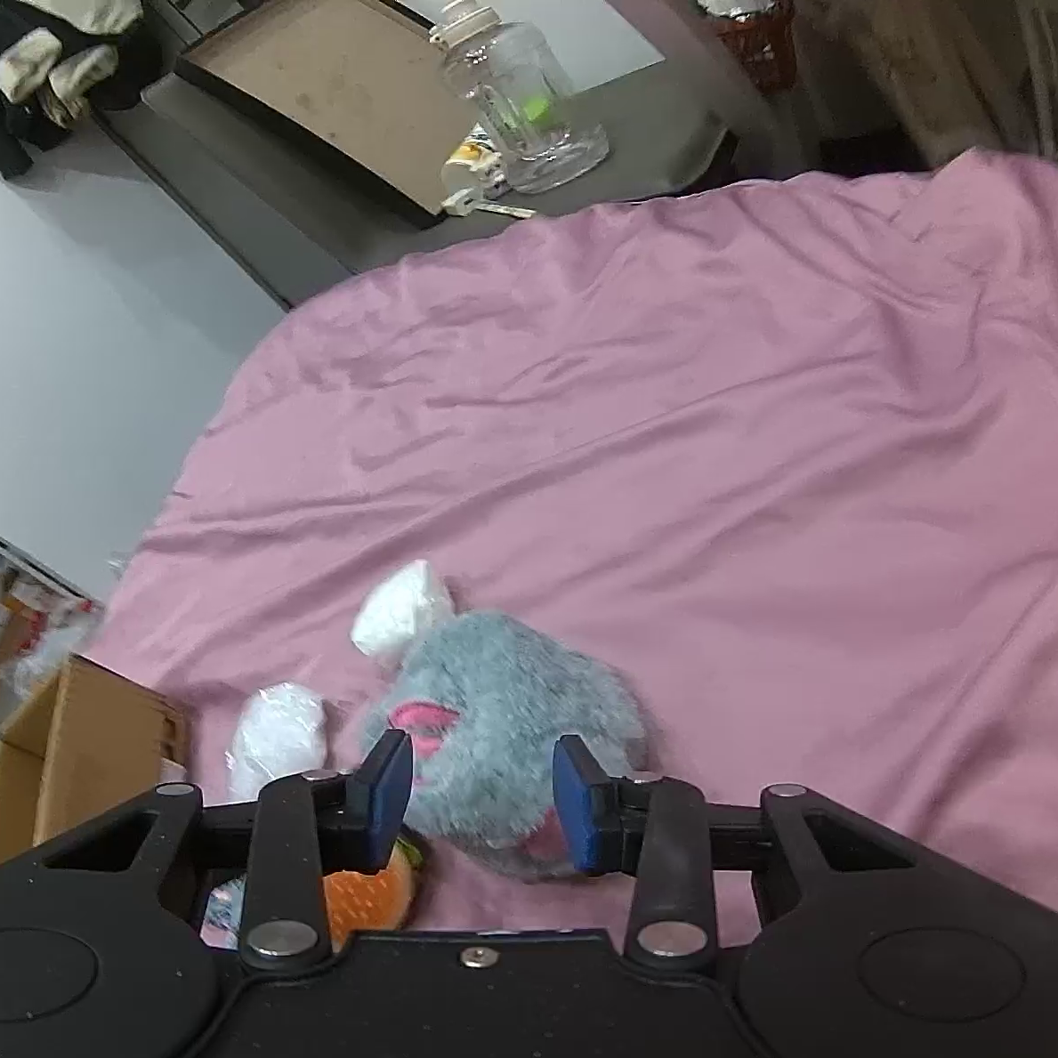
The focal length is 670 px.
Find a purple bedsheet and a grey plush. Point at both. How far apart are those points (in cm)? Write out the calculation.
Purple bedsheet: at (823, 456), depth ~ 23.1 cm
Grey plush: at (516, 689), depth ~ 19.0 cm
Offset across the image ~ 14.7 cm
Depth offset = 23.1 - 19.0 = 4.1 cm
Total distance = sqrt(offset across the image**2 + depth offset**2) = sqrt(14.7**2 + 4.1**2) = 15.3 cm
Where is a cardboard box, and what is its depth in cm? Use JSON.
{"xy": [92, 740], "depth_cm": 32.2}
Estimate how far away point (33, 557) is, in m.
1.224
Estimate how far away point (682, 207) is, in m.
0.352
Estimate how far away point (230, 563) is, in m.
0.457
